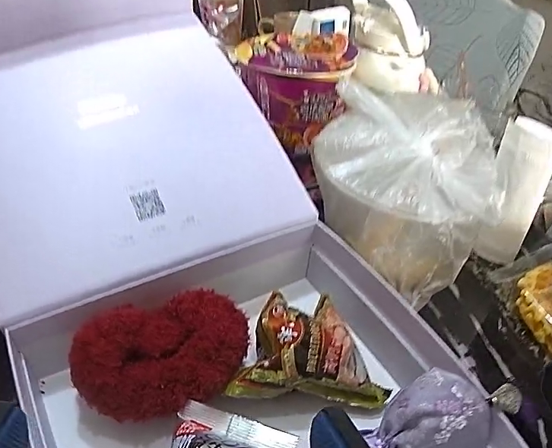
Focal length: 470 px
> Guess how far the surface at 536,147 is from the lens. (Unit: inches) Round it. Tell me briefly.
From where the picture was taken, the surface at 536,147 is about 13 inches away.
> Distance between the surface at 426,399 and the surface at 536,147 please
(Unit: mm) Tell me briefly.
The distance of the surface at 426,399 from the surface at 536,147 is about 236 millimetres.
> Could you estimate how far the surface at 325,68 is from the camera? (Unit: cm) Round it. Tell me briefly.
Looking through the camera, the surface at 325,68 is about 46 centimetres away.
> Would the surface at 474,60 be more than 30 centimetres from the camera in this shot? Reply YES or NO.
YES
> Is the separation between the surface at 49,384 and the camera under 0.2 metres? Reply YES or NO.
NO
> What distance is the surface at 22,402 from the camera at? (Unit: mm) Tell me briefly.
In camera coordinates, the surface at 22,402 has a depth of 195 millimetres.
